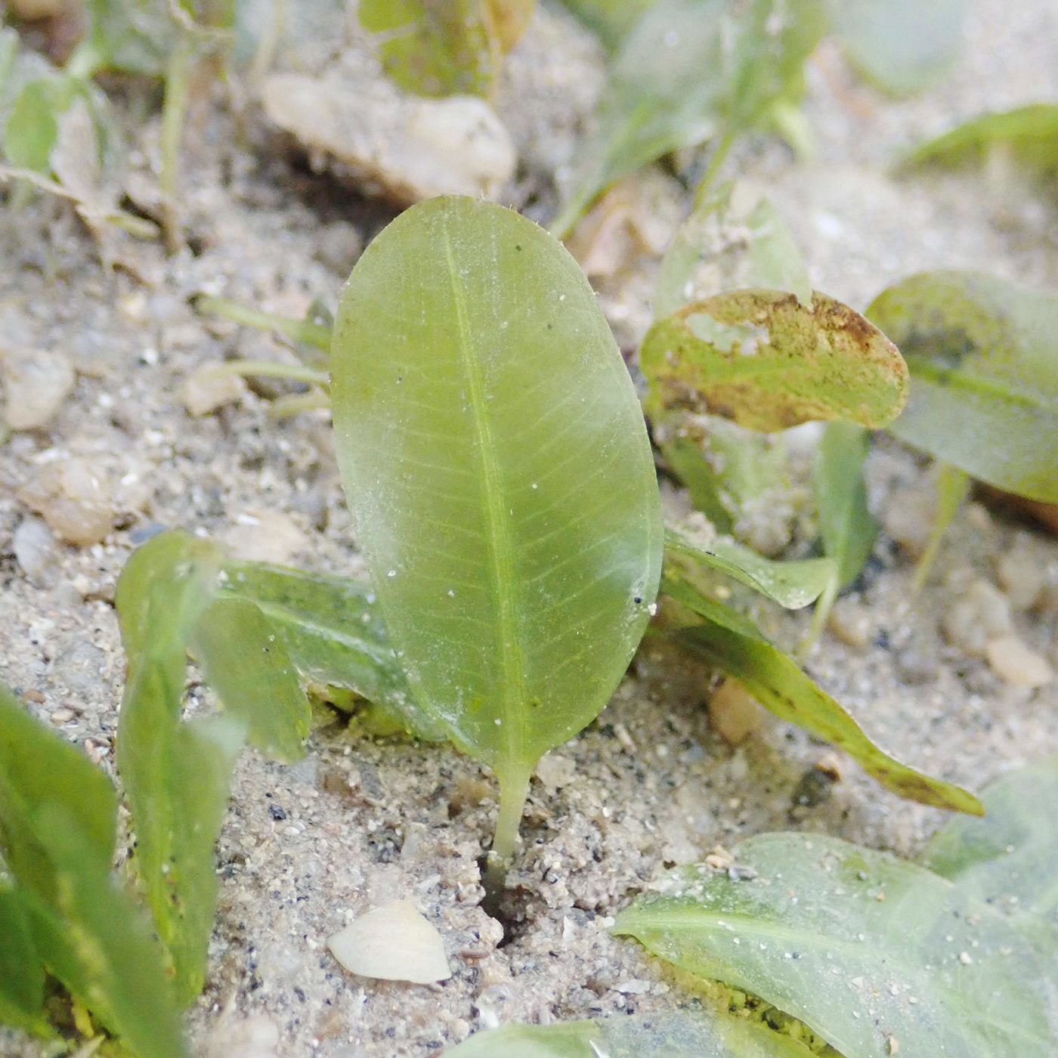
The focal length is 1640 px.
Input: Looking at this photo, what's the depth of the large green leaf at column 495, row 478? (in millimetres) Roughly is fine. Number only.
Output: 60
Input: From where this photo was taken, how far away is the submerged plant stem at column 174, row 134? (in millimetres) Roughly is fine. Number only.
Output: 83
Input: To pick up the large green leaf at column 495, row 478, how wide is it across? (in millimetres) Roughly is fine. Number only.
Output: 11
